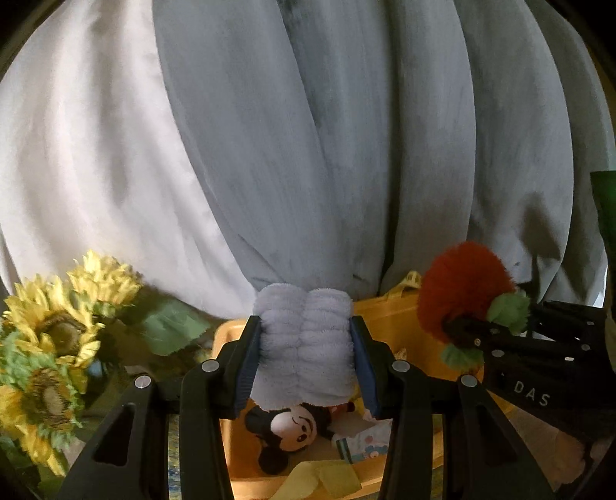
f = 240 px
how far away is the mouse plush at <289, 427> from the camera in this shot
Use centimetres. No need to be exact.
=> About 20 centimetres.
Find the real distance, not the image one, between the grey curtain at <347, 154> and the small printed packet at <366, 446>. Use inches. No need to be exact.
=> It comes to 11 inches.
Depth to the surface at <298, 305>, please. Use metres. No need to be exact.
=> Estimated at 0.12 metres.
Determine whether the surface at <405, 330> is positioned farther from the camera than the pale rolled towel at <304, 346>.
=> Yep.
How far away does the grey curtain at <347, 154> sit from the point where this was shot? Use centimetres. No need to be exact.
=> It's roughly 20 centimetres from the lens.
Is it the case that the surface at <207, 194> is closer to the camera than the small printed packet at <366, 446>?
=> Nope.
